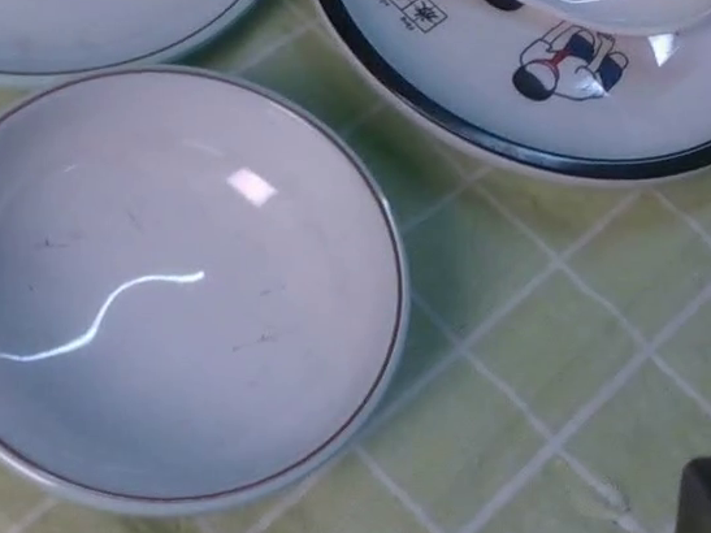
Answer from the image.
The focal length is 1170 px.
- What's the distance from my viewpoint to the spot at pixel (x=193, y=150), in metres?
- 0.35 m
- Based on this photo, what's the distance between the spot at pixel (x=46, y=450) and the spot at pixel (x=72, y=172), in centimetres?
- 9 cm
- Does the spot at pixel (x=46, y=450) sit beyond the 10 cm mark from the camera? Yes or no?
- Yes
